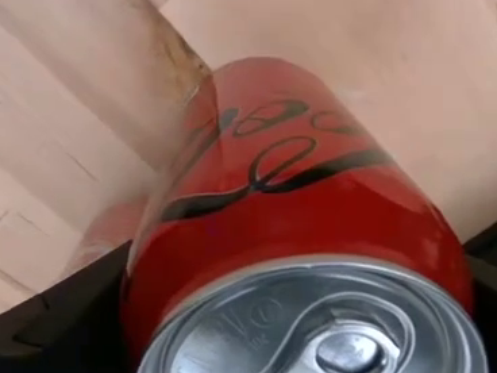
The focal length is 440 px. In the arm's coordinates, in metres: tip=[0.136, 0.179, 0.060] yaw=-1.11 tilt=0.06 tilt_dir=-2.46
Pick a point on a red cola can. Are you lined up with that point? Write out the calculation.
Red cola can: at (304, 270)
Going straight down, the gripper lands at: (288, 254)
Gap right in the image ≈ -0.002 m
Gap up in the image ≈ 0.025 m (as if seen from straight overhead; perspective puts the point's pixel below the landing spot)
Image right, in the arm's axes = (cos(yaw), sin(yaw)) = (cos(-1.11), sin(-1.11)) = (0.445, -0.896)
Image up, in the arm's axes = (-sin(yaw), cos(yaw)) = (0.896, 0.445)
Move = gap right × image right + gap up × image up = -0.002 × (0.445, -0.896) + 0.025 × (0.896, 0.445) = (0.022, 0.013) m
Target = tip + move = (0.136, 0.179) + (0.022, 0.013) = (0.158, 0.192) m
Distance to move = √(0.022² + 0.013²) = 0.026 m
Lined up (within 0.02 m)? 0.026 ≥ 0.02, so no
